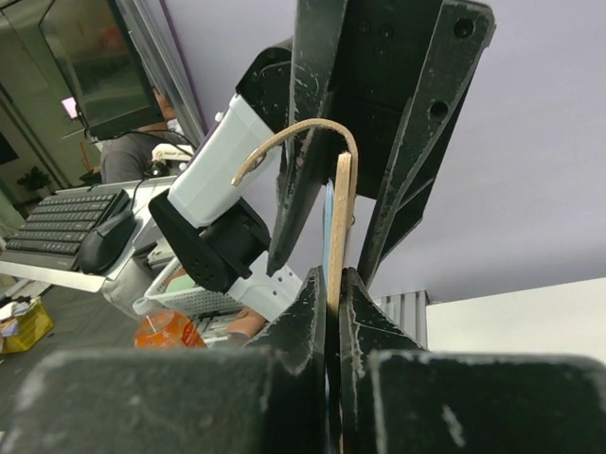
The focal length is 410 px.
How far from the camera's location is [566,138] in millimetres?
589

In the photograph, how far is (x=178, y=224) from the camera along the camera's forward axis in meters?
0.428

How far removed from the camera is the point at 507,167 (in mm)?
635

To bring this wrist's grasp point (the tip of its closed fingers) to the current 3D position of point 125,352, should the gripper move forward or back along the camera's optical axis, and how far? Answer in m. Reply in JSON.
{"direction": "back", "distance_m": 0.113}

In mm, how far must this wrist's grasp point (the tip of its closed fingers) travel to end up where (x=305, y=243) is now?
656

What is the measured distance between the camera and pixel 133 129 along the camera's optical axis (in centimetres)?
64.4

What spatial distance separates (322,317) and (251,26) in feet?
2.046

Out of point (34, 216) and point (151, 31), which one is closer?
point (151, 31)

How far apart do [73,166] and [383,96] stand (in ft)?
17.313

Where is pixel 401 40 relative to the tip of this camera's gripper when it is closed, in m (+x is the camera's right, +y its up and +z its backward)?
(0.031, 0.097, -0.023)

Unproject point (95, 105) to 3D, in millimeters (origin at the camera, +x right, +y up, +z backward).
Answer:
(-341, 201, -704)

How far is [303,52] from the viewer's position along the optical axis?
6.63 inches

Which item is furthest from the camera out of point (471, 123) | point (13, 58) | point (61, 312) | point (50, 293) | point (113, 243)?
point (13, 58)

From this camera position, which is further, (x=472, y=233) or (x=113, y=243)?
(x=472, y=233)

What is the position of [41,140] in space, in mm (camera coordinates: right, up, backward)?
(-2828, 942, -4684)

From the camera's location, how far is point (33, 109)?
4.529 m

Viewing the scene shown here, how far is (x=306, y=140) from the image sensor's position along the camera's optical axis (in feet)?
0.551

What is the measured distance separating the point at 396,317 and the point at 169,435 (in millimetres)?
771

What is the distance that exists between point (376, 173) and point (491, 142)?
499 mm

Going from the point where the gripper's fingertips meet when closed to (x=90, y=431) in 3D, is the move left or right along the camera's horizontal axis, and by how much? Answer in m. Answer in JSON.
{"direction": "left", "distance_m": 0.028}

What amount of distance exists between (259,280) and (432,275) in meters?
0.433

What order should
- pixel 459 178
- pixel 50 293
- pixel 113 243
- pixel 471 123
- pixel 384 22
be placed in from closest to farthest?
pixel 384 22 < pixel 113 243 < pixel 471 123 < pixel 459 178 < pixel 50 293

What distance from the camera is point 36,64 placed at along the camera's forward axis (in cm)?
430.1

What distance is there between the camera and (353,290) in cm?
11.5

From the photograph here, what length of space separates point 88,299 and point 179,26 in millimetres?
3308

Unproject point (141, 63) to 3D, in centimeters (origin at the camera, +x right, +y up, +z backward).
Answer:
(-20.5, 20.9, -54.2)

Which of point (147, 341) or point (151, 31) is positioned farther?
point (147, 341)
